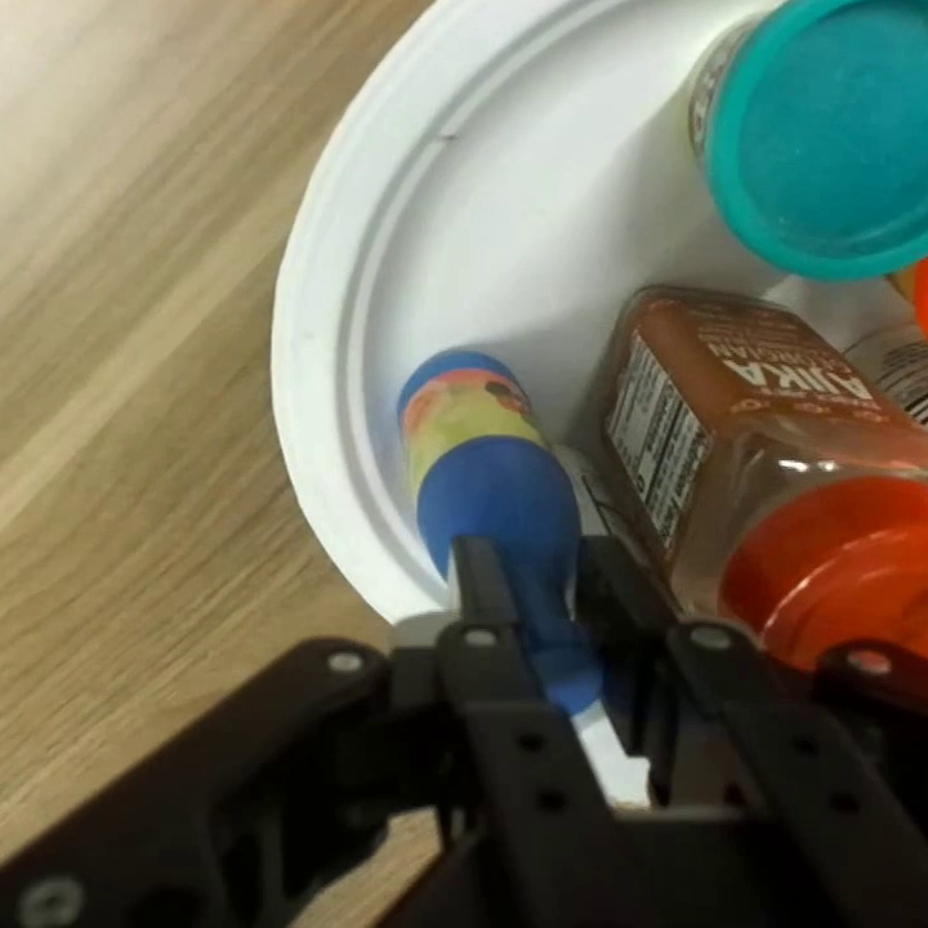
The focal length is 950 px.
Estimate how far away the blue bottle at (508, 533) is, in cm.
18.3
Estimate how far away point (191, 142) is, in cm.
21.5
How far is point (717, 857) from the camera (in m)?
0.09
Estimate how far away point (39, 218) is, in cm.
22.3
